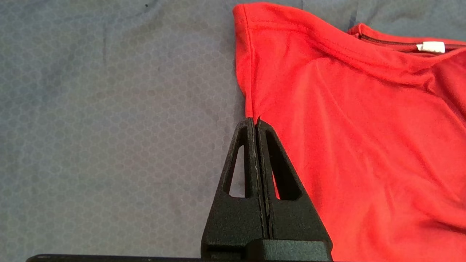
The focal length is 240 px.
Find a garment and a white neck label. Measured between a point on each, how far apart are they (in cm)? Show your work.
Garment: at (346, 127), depth ~ 23.8 cm
White neck label: at (431, 46), depth ~ 26.0 cm
Offset in the image plane ~ 13.9 cm
Depth offset = 26.0 - 23.8 = 2.2 cm
Straight-line distance = sqrt(offset in the image plane**2 + depth offset**2) = sqrt(13.9**2 + 2.2**2) = 14.1 cm
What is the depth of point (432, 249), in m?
0.249
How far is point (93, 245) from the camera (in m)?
0.194
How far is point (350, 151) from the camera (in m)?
0.237
